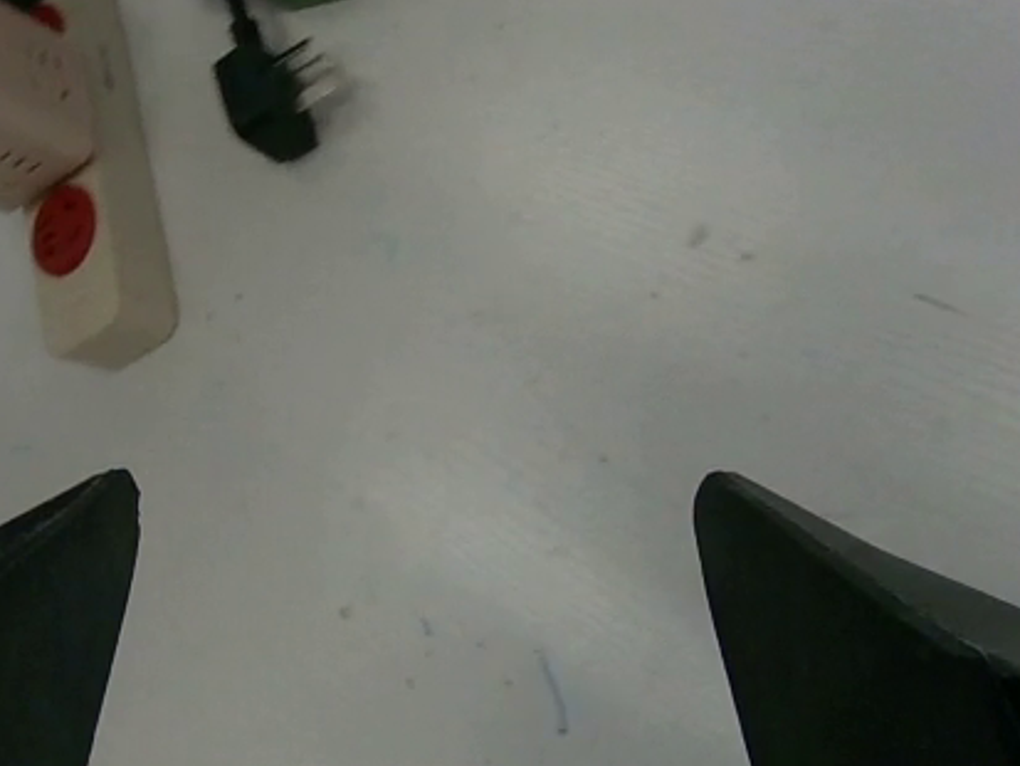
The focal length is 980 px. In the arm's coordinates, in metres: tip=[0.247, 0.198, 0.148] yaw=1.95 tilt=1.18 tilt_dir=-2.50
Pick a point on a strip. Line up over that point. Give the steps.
Strip: at (109, 277)
Going straight down, the gripper lands at: (686, 543)
Offset right in the picture ~ -0.197 m
Offset up in the picture ~ 0.100 m
Picture right, in the arm's axes = (cos(yaw), sin(yaw)) = (cos(1.95), sin(1.95)) = (-0.370, 0.929)
Picture up, in the arm's axes = (-sin(yaw), cos(yaw)) = (-0.929, -0.370)
Move = offset right * picture right + offset up * picture up = -0.197 * (-0.370, 0.929) + 0.100 * (-0.929, -0.370) = (-0.020, -0.220) m
Goal = tip + move = (0.247, 0.198) + (-0.020, -0.220) = (0.227, -0.022) m
Length of the move = sqrt((-0.020)**2 + (-0.220)**2) = 0.221 m
Lined up to begin with (within 0.02 m)? 0.221 >= 0.02, so no
